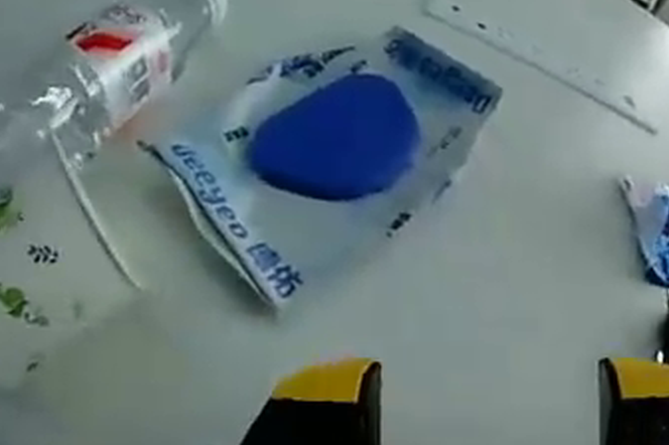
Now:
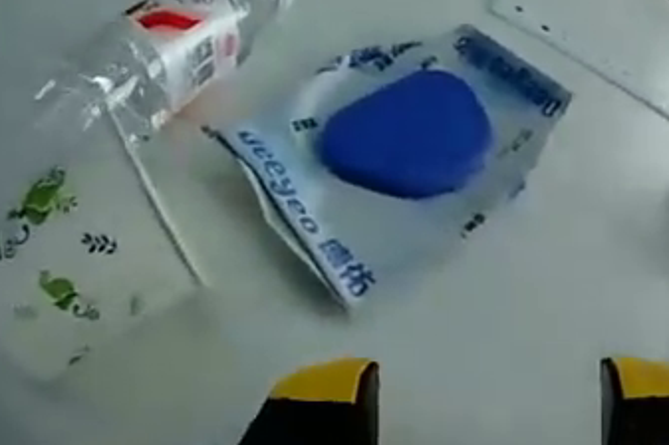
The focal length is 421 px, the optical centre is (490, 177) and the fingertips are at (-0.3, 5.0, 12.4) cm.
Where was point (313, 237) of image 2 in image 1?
[242, 241]
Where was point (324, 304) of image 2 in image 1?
[255, 306]
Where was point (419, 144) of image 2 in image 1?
[348, 147]
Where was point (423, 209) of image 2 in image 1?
[350, 210]
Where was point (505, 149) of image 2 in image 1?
[433, 148]
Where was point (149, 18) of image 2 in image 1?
[88, 41]
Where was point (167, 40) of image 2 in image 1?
[103, 62]
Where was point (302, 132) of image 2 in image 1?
[234, 141]
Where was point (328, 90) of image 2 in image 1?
[258, 100]
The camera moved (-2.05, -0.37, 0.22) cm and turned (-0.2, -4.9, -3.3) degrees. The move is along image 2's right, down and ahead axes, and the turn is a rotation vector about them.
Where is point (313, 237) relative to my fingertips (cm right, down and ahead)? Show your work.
In image 1: (242, 241)
Lens distortion: too large to triangulate
Depth: about 15.9 cm
Right of the camera: about -7.2 cm
Down from the camera: about 2.4 cm
From the fingertips = (right, down, depth) - fingertips = (-7.2, 2.4, 15.9) - (-0.3, 5.0, 12.4) = (-6.9, -2.6, 3.5) cm
Between the fingers? no
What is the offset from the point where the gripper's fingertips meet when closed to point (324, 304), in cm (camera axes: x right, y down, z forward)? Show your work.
In image 1: (255, 306)
Lens distortion: too large to triangulate
Depth: about 15.9 cm
Right of the camera: about -6.9 cm
Down from the camera: about 5.3 cm
From the fingertips = (right, down, depth) - fingertips = (-6.9, 5.3, 15.9) - (-0.3, 5.0, 12.4) = (-6.6, 0.3, 3.5) cm
Between the fingers? no
